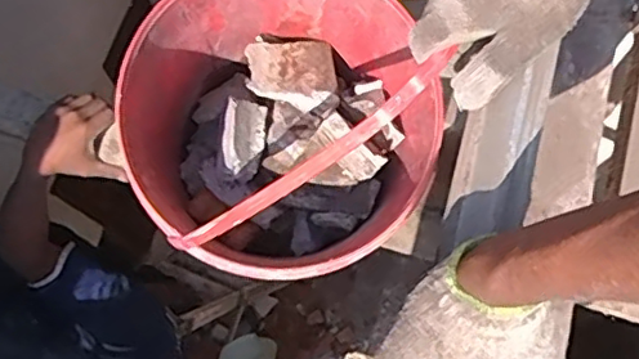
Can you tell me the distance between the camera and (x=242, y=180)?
828 mm

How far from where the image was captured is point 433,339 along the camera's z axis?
426 millimetres

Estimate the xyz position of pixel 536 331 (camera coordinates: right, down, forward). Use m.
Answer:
(0.129, 0.090, 0.431)

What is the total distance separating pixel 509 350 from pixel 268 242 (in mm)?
503

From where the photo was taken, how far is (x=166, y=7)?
2.267 ft

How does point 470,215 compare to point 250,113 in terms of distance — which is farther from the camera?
point 250,113

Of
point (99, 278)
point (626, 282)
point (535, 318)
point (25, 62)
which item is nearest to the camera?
point (626, 282)

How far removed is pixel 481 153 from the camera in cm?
50.8

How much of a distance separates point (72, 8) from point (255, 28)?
1.030m

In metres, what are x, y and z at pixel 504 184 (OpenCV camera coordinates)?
(0.123, 0.003, 0.477)

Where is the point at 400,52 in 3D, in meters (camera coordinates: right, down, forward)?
(0.086, -0.136, 0.761)

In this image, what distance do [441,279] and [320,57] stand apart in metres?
0.498

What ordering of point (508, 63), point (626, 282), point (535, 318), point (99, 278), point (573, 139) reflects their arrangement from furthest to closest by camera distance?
point (99, 278) → point (573, 139) → point (508, 63) → point (535, 318) → point (626, 282)

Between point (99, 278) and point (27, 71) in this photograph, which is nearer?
point (99, 278)

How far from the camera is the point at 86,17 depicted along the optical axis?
1791 millimetres

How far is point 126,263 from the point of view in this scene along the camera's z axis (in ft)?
7.405

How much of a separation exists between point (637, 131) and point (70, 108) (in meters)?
0.831

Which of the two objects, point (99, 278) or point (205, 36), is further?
point (99, 278)

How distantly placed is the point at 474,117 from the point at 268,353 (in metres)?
1.043

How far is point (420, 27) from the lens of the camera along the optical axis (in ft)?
1.714

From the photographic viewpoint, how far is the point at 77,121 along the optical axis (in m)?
1.018

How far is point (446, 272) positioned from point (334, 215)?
433mm

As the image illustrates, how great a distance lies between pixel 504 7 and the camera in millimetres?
474
